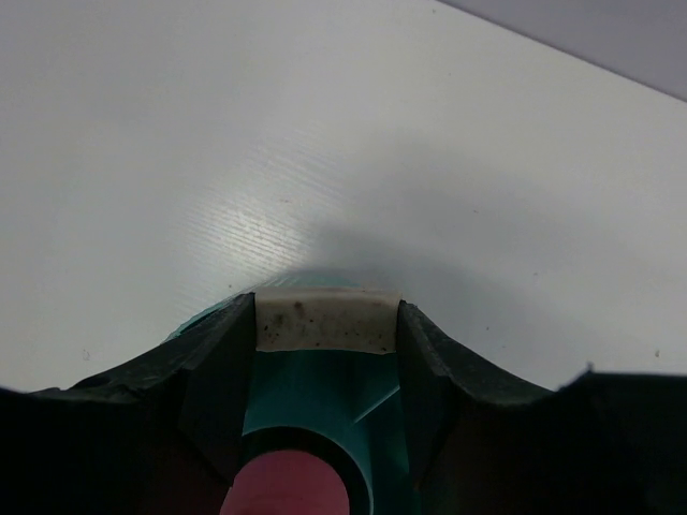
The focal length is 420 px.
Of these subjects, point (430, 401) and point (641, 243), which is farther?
point (641, 243)

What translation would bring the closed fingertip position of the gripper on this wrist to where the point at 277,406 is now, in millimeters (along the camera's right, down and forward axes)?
(-19, 38, 9)

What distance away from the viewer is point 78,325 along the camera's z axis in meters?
0.27

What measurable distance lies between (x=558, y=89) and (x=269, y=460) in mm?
254

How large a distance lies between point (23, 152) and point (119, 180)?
63 millimetres

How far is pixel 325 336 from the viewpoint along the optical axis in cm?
14.4

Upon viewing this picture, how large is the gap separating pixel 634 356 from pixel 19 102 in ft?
1.36

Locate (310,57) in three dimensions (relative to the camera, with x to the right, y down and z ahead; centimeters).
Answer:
(-2.0, -12.3, 25.2)

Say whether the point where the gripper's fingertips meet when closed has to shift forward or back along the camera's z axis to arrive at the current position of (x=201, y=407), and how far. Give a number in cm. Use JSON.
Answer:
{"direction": "back", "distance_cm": 5.8}

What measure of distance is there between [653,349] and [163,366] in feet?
0.95

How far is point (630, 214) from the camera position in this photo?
25.5cm

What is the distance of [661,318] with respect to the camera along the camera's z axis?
0.26 m

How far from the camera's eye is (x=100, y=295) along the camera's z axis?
0.871 ft

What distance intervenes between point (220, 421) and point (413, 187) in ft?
0.62

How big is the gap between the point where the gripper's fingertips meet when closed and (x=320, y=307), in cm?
0.8

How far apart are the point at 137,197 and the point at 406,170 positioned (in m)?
0.17

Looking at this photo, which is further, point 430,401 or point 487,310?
point 487,310

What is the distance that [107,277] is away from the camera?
264 mm

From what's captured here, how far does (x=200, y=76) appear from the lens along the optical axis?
10.02 inches

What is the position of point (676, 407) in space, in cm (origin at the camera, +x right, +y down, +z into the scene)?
(2.6, 1.1, 3.2)

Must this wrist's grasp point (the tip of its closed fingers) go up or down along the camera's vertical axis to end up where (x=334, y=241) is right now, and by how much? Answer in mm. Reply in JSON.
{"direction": "up", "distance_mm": 29}

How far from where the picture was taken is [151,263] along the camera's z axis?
26.3 cm

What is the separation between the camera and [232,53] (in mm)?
253

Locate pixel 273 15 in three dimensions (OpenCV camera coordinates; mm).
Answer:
(-42, -148, 251)
